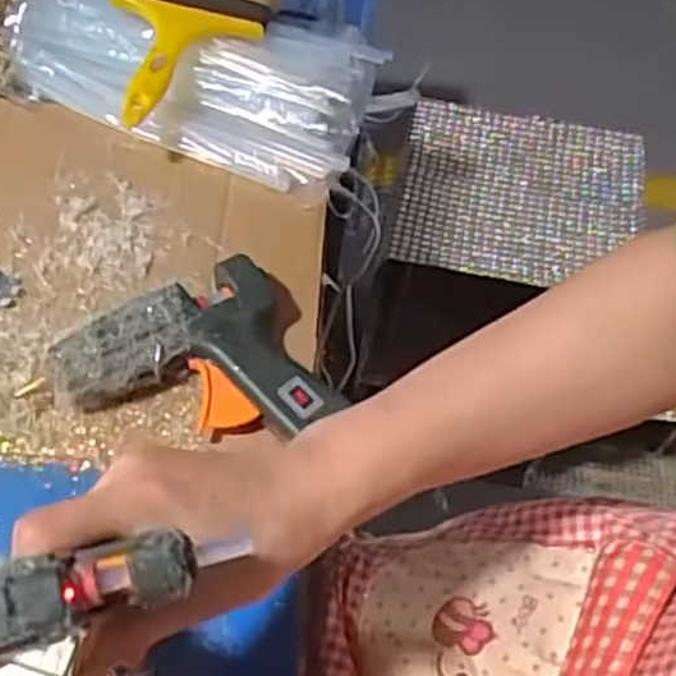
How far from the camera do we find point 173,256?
643mm

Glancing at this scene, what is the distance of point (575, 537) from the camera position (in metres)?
0.506

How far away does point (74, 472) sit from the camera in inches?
21.32

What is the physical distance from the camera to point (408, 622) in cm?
49.2

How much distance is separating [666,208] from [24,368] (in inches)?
60.33

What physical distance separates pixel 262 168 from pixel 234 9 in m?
0.183

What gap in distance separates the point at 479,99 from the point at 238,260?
2.217 m

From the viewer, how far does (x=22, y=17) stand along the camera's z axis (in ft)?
2.482

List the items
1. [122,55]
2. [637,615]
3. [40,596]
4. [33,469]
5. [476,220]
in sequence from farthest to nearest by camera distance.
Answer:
[476,220] > [122,55] > [33,469] > [637,615] > [40,596]

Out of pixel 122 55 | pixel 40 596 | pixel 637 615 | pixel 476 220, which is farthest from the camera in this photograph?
pixel 476 220

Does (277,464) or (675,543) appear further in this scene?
(675,543)

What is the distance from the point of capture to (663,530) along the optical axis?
19.05 inches

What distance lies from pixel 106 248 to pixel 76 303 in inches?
2.07

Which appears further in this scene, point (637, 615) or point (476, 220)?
point (476, 220)

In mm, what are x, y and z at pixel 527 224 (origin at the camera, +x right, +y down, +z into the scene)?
(223, -136, 1034)

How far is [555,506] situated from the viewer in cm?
52.8

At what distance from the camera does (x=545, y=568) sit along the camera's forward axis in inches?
19.59

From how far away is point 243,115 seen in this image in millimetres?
709

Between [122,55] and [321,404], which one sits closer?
[321,404]

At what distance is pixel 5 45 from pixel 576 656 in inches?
26.65

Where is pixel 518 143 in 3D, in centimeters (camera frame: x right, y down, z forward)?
(22.6, -24.7, 109.9)

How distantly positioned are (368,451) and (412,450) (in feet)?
0.061

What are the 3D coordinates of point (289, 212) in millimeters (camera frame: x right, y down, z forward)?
(-40, -101, 679)
